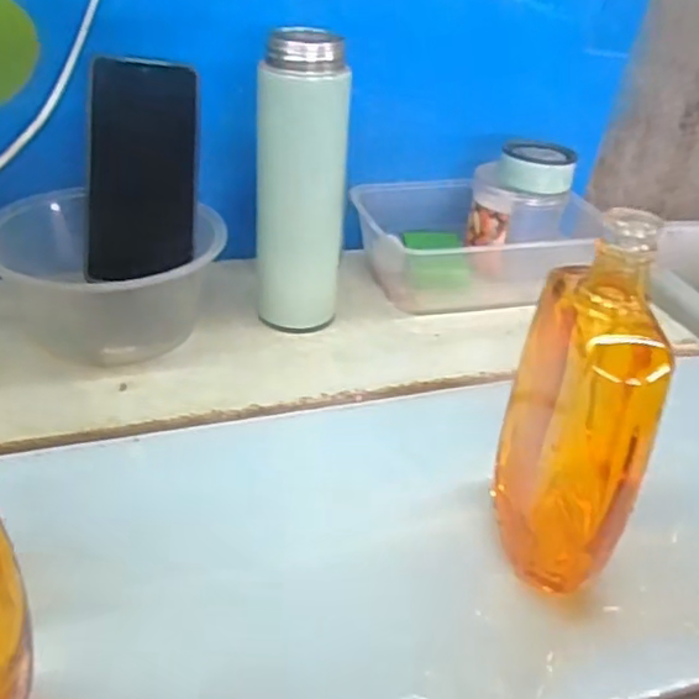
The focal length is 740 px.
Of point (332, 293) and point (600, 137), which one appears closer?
point (332, 293)

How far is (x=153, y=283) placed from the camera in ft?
1.69

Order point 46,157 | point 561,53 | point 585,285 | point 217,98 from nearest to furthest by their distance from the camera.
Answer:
point 585,285 < point 46,157 < point 217,98 < point 561,53

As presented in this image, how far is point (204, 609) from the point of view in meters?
0.62

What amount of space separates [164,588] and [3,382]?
0.723 feet

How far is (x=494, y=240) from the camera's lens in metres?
0.65

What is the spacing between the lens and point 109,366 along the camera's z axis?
0.52 metres

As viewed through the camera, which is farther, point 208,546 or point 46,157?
point 208,546

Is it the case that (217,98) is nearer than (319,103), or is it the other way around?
(319,103)

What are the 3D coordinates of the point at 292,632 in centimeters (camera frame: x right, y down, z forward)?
(-4.8, 23.9, 62.8)

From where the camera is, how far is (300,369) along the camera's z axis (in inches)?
21.39

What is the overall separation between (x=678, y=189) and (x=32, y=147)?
644 millimetres

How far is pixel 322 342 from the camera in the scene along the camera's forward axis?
0.57 m

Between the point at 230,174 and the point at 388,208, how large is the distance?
15.1 cm

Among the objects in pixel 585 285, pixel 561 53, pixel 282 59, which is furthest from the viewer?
pixel 561 53

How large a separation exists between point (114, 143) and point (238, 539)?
0.33 m

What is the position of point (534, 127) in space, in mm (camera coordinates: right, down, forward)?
(175, -210, 706)

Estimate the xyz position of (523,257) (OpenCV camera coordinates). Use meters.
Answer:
(0.149, -0.079, 0.638)

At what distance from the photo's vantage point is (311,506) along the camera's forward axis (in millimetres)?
646

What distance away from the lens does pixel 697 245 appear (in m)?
0.81

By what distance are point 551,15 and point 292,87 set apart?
0.29m

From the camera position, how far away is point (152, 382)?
51.6 cm

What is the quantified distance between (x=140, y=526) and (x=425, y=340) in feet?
0.90
